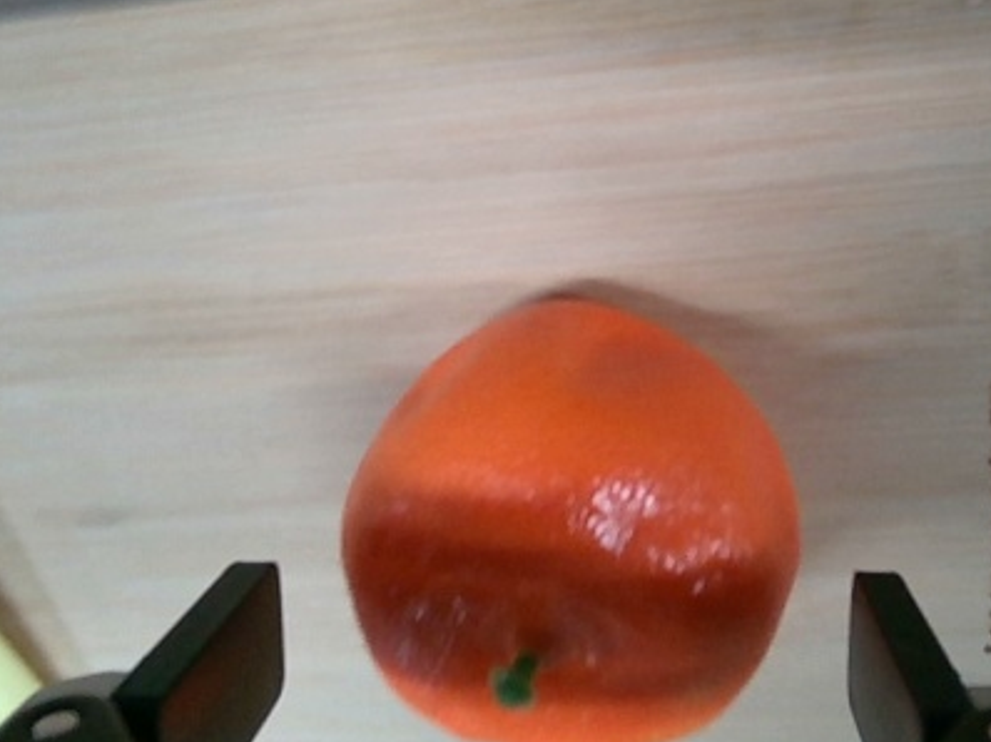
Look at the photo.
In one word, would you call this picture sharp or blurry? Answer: Blurry
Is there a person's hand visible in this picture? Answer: No
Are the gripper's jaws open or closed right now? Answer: They are open
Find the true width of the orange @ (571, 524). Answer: 70 millimeters
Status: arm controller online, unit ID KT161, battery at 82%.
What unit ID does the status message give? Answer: KT161
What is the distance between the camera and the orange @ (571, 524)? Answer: 137 millimeters
